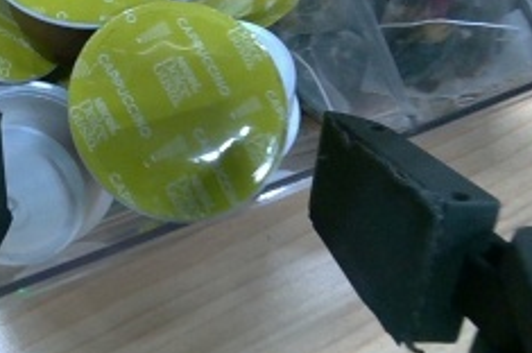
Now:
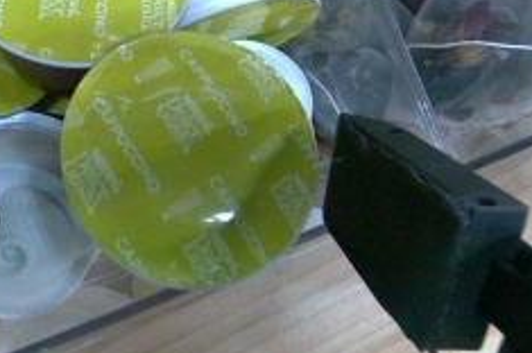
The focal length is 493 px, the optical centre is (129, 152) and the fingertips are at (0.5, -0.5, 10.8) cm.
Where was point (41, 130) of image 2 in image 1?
[51, 98]
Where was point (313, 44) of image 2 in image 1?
[297, 26]
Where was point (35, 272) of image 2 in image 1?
[36, 227]
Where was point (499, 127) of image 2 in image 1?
[464, 100]
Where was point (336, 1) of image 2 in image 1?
out of view
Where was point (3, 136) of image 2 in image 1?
[18, 101]
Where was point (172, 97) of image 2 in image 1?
[167, 58]
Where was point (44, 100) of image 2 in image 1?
[55, 72]
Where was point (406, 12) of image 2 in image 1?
out of view
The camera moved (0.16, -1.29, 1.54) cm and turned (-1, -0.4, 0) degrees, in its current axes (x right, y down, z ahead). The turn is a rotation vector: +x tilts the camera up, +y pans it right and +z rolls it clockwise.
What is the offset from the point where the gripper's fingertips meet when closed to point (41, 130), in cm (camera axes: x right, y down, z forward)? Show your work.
Same point in image 1: (51, 98)
Lens distortion: small
Corrected for the turn = (51, 98) rotated by (1, 0.4, 0) degrees = (54, 89)
Disparity in y = 89 - 130 = -41 px
Pixels from centre = 89 - 152 = -63 px
Depth = (focal length * move down - pixels from centre * move ahead) / disparity = (493 * (-1.29) - (-63) * 1.54) / (-41) = (-635.97 - (-97.02)) / (-41) = -538.95 / (-41) = 13.1 cm
Right of the camera = (x - centre x) * depth / focal length = (41 - 129) * 13.1 / 493 = -2.3 cm
Down from the camera = (y - centre y) * depth / focal length = (130 - 152) * 13.1 / 493 = -0.6 cm
Offset = (right, down, depth) - fingertips = (-2.3, -0.6, 13.1) - (0.5, -0.5, 10.8) = (-2.8, -0.1, 2.3) cm
Between the fingers? no
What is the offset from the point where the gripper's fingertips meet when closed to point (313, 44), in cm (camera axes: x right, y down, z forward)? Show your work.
Same point in image 1: (297, 26)
Lens distortion: small
Corrected for the turn = (297, 26) rotated by (1, 0.4, 0) degrees = (302, 16)
Disparity in y = 16 - 44 = -28 px
Pixels from centre = 16 - 152 = -136 px
Depth = (focal length * move down - pixels from centre * move ahead) / disparity = (493 * (-1.29) - (-136) * 1.54) / (-28) = (-635.97 - (-209.44)) / (-28) = -426.53 / (-28) = 15.2 cm
Right of the camera = (x - centre x) * depth / focal length = (313 - 129) * 15.2 / 493 = 5.7 cm
Down from the camera = (y - centre y) * depth / focal length = (44 - 152) * 15.2 / 493 = -3.3 cm
Offset = (right, down, depth) - fingertips = (5.7, -3.3, 15.2) - (0.5, -0.5, 10.8) = (5.2, -2.8, 4.4) cm
Between the fingers? no
